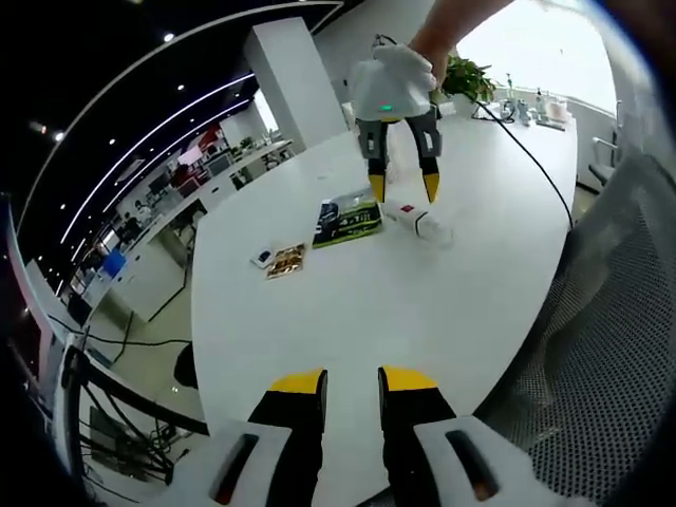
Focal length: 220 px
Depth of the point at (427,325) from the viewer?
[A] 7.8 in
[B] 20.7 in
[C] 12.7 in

A

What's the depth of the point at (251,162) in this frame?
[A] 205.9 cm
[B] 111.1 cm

A

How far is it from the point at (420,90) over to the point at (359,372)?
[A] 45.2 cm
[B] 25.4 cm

B

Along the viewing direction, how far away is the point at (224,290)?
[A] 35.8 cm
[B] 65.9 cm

A

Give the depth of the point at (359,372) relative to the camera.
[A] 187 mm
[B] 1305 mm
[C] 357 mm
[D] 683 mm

A

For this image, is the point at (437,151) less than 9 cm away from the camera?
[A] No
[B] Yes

A

